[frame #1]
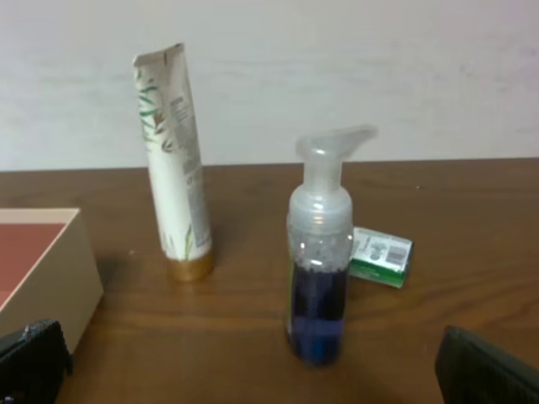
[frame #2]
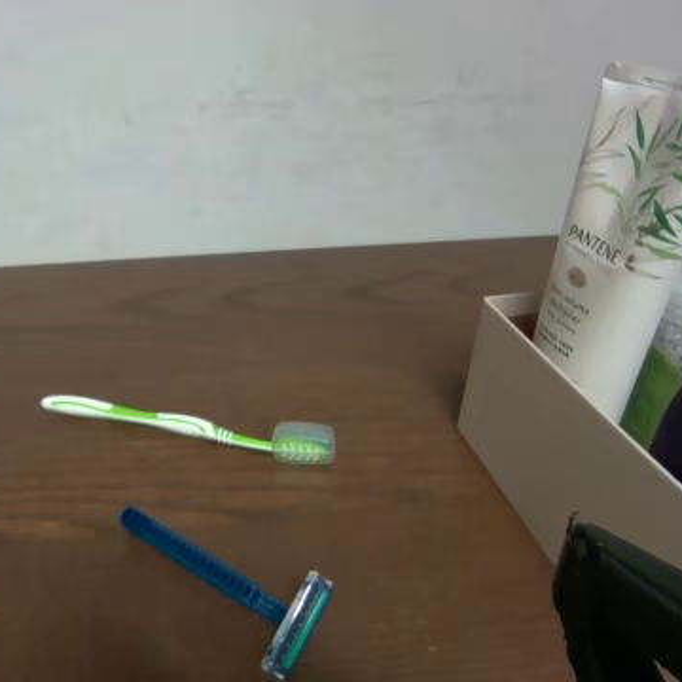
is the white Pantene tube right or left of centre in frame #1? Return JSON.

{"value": "left"}

